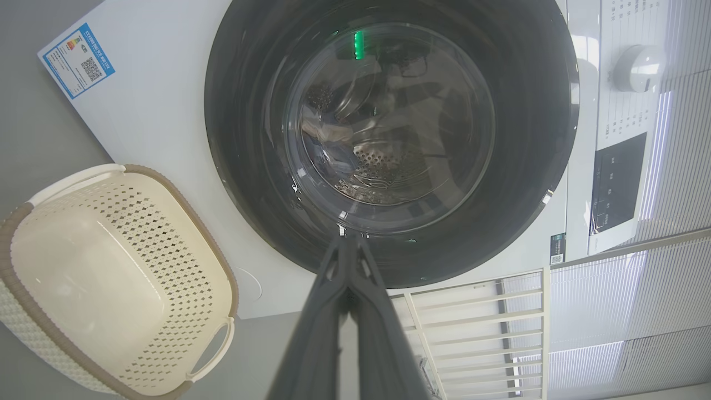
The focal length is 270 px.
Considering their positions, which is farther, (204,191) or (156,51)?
(204,191)

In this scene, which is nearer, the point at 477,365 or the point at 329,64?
the point at 329,64

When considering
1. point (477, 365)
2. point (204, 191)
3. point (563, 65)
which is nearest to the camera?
point (563, 65)

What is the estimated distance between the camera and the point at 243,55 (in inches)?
11.81

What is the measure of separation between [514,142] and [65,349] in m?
0.530

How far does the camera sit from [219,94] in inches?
12.67

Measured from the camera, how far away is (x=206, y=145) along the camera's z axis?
0.390 m

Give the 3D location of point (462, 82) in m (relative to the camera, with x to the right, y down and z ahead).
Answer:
(0.134, -0.138, 0.333)

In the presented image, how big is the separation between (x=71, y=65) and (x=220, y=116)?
9.61 inches

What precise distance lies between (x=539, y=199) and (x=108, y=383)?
548mm

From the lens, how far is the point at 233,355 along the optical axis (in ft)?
1.834

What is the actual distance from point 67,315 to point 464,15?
1.966 ft

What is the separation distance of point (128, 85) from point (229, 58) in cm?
18.0

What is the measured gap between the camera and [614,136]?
0.337 m

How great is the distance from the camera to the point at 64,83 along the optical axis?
1.205 ft

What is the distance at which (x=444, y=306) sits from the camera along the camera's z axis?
1.189 meters

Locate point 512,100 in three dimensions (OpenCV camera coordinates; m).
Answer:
(0.183, -0.107, 0.308)

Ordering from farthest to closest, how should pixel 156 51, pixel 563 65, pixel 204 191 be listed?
pixel 204 191, pixel 156 51, pixel 563 65

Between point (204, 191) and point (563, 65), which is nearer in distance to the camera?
point (563, 65)

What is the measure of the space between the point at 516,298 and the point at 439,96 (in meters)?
1.149

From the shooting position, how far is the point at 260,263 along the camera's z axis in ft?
1.622

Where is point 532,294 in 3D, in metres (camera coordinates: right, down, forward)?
(0.760, 0.432, 1.134)

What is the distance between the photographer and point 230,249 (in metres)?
0.486
